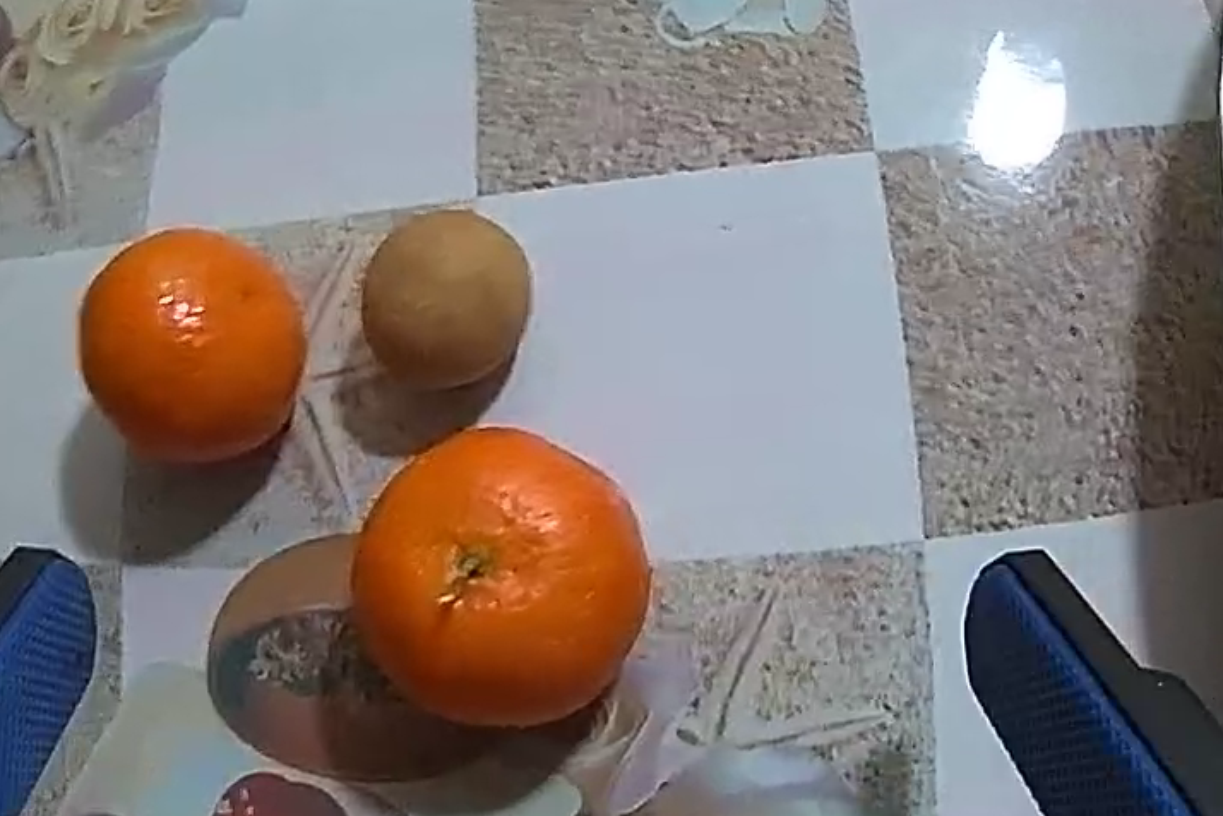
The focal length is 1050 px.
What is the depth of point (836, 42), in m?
0.170
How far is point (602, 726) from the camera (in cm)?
14.4
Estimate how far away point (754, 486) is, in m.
0.151
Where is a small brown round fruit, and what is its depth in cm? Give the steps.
Location: (446, 283)
Edges: (446, 211), (446, 388)
Apparent size = 388 - 211 = 177 px
True size ≈ 2.6 cm
Distance from the camera = focal length · true size / apparent size = 1050 · 2.6 / 177 = 15.4 cm
